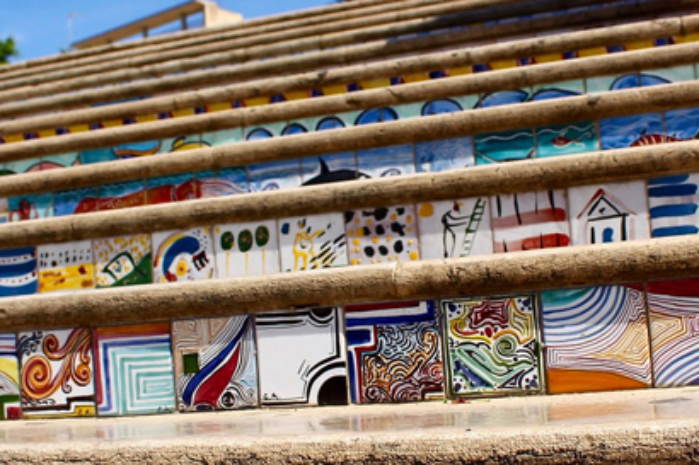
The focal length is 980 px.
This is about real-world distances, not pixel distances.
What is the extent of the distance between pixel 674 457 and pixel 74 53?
8.26 meters

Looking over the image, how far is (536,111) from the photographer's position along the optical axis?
13.3 ft

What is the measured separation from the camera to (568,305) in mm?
2784

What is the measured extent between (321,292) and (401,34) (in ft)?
12.9

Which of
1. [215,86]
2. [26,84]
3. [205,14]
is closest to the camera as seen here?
[215,86]

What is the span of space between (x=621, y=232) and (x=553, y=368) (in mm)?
738

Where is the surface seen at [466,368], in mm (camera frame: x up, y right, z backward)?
(-403, 348, -2917)

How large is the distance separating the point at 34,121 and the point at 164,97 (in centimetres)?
91

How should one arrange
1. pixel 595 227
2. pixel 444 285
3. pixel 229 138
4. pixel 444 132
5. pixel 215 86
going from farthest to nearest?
pixel 215 86 > pixel 229 138 > pixel 444 132 > pixel 595 227 > pixel 444 285

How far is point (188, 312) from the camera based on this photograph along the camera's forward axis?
314 cm

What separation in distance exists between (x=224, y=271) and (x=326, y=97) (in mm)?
1481

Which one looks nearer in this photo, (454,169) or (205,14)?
(454,169)

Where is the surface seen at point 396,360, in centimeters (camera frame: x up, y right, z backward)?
(-38, 14, -298)

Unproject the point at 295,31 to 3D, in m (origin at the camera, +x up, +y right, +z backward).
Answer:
(1.56, -0.41, -7.56)

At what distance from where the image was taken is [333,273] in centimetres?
298

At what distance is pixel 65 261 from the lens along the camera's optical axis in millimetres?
4042

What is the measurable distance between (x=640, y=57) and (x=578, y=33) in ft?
2.97

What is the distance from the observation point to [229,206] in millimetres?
3790

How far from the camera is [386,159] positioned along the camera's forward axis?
4.25 meters

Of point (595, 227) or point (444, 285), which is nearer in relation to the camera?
point (444, 285)

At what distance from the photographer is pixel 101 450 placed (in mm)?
2435

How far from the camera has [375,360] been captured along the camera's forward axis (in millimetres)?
3003
